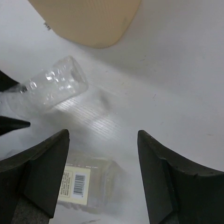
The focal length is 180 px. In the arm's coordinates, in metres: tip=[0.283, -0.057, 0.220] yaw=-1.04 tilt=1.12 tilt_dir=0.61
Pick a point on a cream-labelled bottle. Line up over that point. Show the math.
Cream-labelled bottle: at (80, 184)
Going straight down, the gripper lands at: (124, 146)
Error right in the picture: about -0.060 m
Error up in the picture: about -0.060 m
Picture right, in the arm's axes = (cos(yaw), sin(yaw)) = (cos(-1.04), sin(-1.04)) = (0.506, -0.862)
Picture up, in the arm's axes = (-sin(yaw), cos(yaw)) = (0.862, 0.506)
Move = error right * picture right + error up * picture up = -0.060 * (0.506, -0.862) + (-0.060) * (0.862, 0.506) = (-0.082, 0.021) m
Target = tip + move = (0.283, -0.057) + (-0.082, 0.021) = (0.201, -0.036) m
Distance to move = sqrt((-0.082)^2 + 0.021^2) = 0.085 m
Lined up before the move (within 0.02 m)? 0.085 >= 0.02, so no
